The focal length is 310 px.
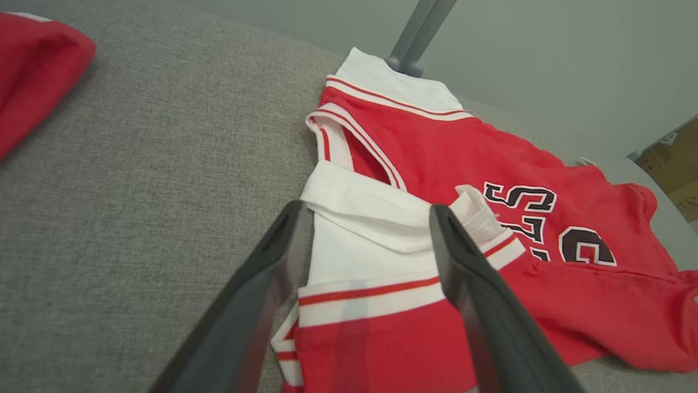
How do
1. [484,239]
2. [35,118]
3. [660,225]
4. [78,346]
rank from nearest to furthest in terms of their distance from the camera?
1. [78,346]
2. [35,118]
3. [484,239]
4. [660,225]

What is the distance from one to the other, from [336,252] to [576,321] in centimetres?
14.7

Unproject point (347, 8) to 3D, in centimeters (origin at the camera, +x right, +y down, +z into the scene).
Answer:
(-0.2, -30.4, 49.6)

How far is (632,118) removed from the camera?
0.780 meters

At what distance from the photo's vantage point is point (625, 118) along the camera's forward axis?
30.65 inches

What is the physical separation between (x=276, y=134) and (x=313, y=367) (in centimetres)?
12.8

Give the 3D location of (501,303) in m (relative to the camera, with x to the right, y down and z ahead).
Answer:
(0.036, 0.025, 0.071)

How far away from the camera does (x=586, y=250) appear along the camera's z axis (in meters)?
0.225

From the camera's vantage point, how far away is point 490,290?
2.92 inches

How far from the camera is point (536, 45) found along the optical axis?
1.966 feet

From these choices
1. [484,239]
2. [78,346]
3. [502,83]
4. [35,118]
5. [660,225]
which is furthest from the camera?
[502,83]

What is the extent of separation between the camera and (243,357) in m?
0.063

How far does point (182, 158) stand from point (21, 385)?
0.102m

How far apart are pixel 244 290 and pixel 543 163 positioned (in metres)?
0.309

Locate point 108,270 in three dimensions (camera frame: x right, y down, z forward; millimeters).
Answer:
(-91, 28, 117)

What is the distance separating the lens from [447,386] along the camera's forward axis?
0.134 metres

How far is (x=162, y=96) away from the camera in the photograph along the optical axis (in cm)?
17.2

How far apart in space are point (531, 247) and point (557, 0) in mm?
558

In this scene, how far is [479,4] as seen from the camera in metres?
0.527

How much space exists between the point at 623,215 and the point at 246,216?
374 mm

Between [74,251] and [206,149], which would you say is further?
[206,149]

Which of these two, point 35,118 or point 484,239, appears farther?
point 484,239
